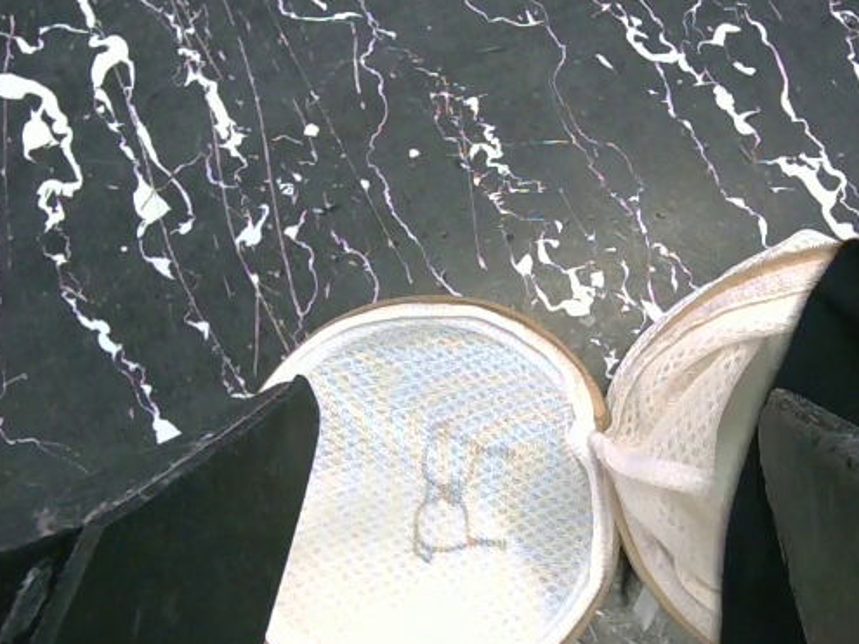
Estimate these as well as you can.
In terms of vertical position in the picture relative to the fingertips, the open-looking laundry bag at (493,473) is further down.
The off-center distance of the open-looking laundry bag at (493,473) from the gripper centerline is 0.8 in left.
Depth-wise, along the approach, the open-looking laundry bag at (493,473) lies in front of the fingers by 2.7 in.
